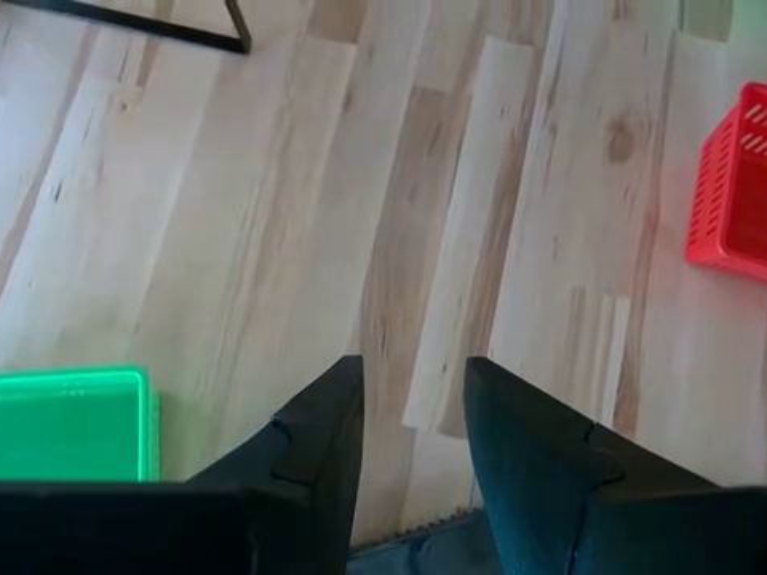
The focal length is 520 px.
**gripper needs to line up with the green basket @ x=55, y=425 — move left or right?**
left

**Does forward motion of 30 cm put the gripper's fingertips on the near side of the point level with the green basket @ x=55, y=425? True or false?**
false

